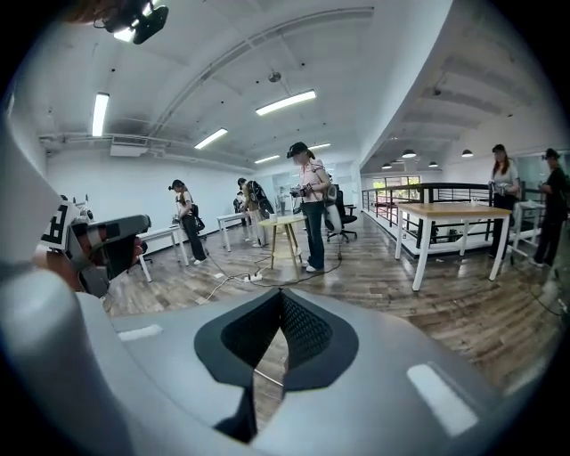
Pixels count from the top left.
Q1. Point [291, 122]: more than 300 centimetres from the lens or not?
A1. yes

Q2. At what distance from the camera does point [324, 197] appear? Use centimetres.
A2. 146.6 centimetres

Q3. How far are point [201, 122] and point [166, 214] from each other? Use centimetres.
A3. 290.5 centimetres

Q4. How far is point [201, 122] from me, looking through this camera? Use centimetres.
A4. 299.3 centimetres

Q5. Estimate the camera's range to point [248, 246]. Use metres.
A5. 2.946 metres

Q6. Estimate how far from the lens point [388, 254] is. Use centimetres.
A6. 162.3 centimetres

